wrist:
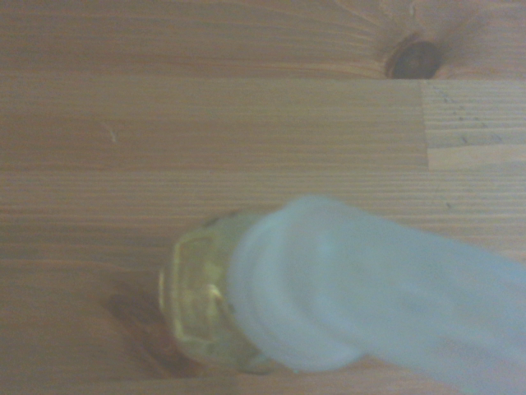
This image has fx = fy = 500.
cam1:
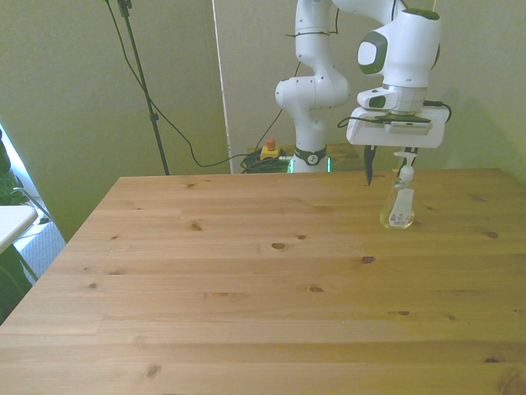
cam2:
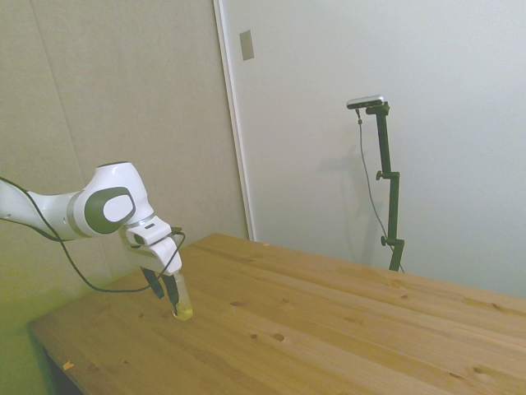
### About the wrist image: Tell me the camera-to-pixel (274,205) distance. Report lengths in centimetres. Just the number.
23.7

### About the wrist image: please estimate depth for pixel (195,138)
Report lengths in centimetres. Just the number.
23.9

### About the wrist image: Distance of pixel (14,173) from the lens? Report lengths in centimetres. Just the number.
22.9

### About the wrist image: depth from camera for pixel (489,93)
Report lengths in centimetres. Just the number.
25.6

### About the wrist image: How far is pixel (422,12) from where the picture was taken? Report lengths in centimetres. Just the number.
26.0

